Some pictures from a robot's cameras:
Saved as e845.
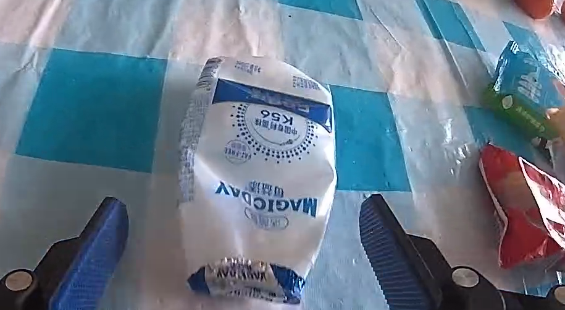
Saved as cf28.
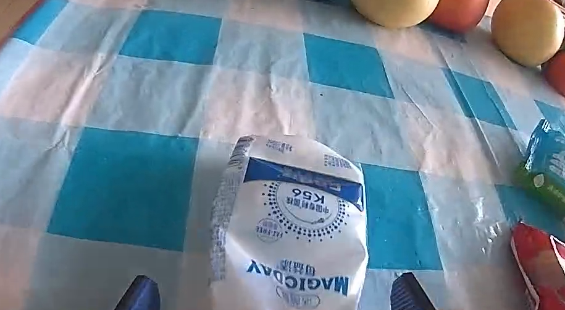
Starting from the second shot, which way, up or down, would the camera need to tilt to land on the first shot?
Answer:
down
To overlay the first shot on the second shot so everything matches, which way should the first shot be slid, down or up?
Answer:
down
